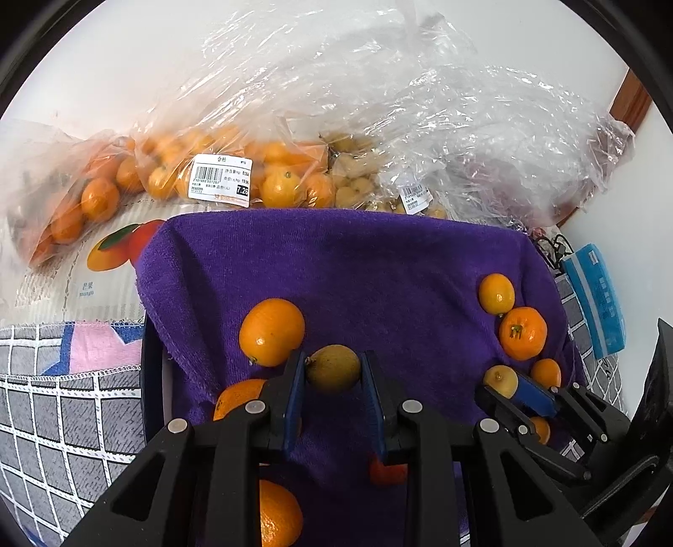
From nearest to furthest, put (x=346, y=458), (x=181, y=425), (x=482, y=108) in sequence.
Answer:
(x=181, y=425) < (x=346, y=458) < (x=482, y=108)

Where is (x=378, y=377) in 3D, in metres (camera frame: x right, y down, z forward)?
(0.018, 0.033, 0.094)

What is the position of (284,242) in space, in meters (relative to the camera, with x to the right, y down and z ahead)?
(-0.029, -0.031, 0.156)

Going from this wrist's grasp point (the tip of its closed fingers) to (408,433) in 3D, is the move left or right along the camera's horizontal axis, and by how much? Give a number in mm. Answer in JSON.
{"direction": "right", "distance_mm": 24}

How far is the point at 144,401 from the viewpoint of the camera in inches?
3.39

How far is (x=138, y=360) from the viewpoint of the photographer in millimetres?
118

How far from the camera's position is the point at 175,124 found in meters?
0.146

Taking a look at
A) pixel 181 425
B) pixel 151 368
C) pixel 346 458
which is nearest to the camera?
pixel 181 425

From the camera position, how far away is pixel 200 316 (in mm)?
127

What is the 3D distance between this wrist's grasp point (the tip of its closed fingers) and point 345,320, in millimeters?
35

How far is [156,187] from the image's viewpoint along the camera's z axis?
16.6 cm

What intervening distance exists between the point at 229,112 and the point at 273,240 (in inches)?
4.38

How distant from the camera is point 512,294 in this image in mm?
173

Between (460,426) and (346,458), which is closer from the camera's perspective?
(460,426)

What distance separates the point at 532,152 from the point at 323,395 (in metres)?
0.247

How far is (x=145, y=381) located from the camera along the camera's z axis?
91 millimetres

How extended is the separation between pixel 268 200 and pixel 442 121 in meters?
0.150

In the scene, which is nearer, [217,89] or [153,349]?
[153,349]

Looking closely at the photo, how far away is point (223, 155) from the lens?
16.3cm

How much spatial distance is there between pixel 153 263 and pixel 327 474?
14.6 centimetres

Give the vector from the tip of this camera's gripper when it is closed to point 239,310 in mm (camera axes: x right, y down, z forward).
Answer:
(-54, -24, 15)

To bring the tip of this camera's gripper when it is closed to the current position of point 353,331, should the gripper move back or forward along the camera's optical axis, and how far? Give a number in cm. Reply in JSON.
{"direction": "forward", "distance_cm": 2.7}

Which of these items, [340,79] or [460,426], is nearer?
[460,426]

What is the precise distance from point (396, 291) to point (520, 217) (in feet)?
0.615

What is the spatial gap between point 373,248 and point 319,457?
0.449 ft

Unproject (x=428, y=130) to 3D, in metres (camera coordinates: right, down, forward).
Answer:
(0.076, -0.127, 0.165)

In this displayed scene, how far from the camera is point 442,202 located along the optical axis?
201 millimetres
